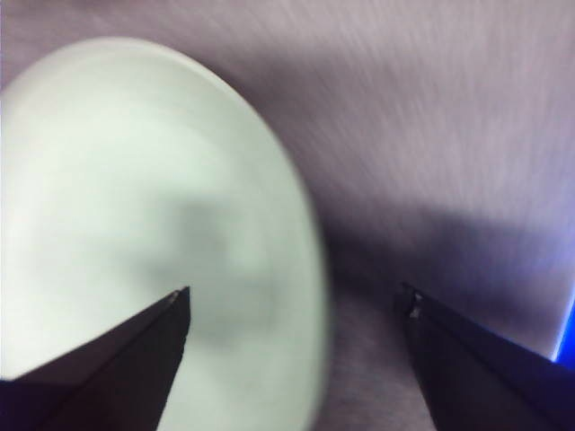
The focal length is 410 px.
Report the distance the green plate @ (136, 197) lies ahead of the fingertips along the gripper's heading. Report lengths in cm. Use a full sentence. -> The forward distance from the fingertips along the gripper's axis to the green plate @ (136, 197) is 6.0 centimeters.
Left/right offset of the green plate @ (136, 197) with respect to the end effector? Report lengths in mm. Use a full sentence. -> The TCP must translate sideways to align with the green plate @ (136, 197), by 71 millimeters left.
